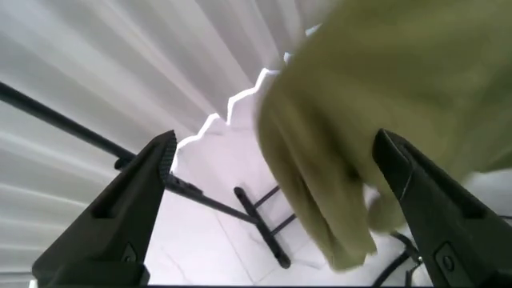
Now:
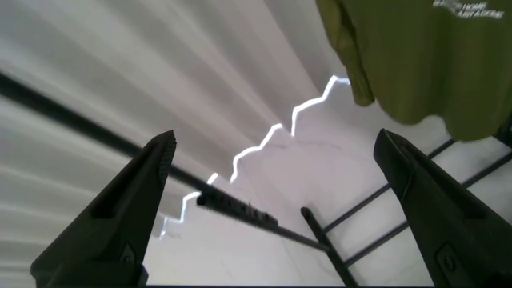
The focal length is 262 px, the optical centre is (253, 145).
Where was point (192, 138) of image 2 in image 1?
[127, 126]
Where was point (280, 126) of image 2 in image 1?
[217, 115]
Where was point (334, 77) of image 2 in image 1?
[265, 69]
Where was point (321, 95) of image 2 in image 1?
[253, 86]
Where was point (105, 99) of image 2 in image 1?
[27, 82]
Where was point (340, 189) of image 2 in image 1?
[269, 169]
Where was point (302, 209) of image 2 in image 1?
[235, 188]
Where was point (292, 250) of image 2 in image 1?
[227, 227]
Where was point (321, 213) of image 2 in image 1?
[252, 191]
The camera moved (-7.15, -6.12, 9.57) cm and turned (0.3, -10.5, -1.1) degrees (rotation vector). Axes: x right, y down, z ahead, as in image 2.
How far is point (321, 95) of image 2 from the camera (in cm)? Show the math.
In image 1: (253, 86)
Lens distortion: small
With the camera's turn undone = (253, 86) rotated by (-0.3, 10.5, 1.1) degrees = (303, 87)
Disparity in x = 303 - 321 = -18 px
Pixels from centre = 303 - 253 = 50 px
Depth = (focal length × move right - pixels from centre × move ahead) / disparity = (262 × (-7.15) - 50 × 9.57) / (-18) = (-1873.3 - 478.5) / (-18) = -2351.8 / (-18) = 130.7 cm
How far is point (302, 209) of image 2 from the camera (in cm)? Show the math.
In image 1: (235, 188)
Lens distortion: small
With the camera's turn undone = (235, 188) rotated by (-0.3, 10.5, 1.1) degrees = (282, 190)
Disparity in x = 282 - 302 = -20 px
Pixels from centre = 282 - 253 = 29 px
Depth = (focal length × move right - pixels from centre × move ahead) / disparity = (262 × (-7.15) - 29 × 9.57) / (-20) = (-1873.3 - 277.53) / (-20) = -2150.83 / (-20) = 107.5 cm
